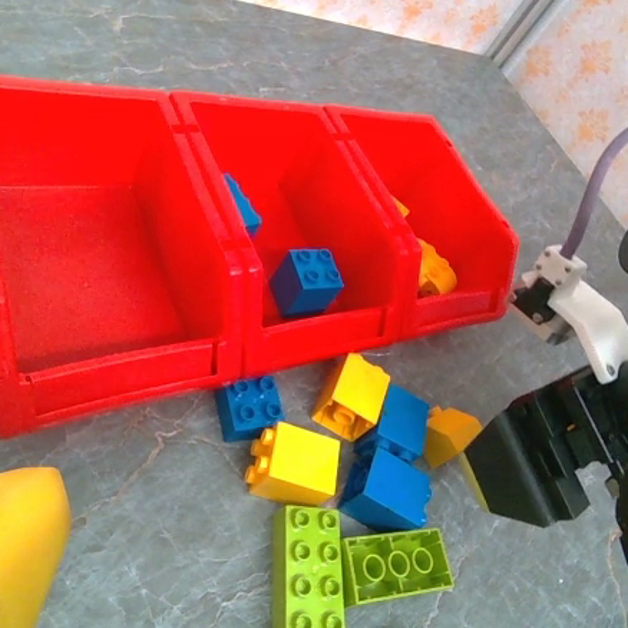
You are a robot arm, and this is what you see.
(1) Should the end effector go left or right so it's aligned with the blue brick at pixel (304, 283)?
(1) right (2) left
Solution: 2
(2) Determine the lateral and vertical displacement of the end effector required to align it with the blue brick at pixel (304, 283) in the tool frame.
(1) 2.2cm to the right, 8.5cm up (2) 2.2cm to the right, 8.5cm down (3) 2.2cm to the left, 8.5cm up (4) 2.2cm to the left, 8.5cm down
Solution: 4
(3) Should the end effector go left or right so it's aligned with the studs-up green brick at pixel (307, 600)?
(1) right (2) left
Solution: 2
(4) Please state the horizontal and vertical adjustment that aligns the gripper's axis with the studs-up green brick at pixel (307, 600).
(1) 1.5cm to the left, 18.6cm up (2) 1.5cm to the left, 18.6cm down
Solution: 2
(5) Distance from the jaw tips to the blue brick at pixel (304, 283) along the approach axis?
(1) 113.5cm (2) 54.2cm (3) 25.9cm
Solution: 3
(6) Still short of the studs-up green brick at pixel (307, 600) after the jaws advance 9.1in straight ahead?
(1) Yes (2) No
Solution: 2
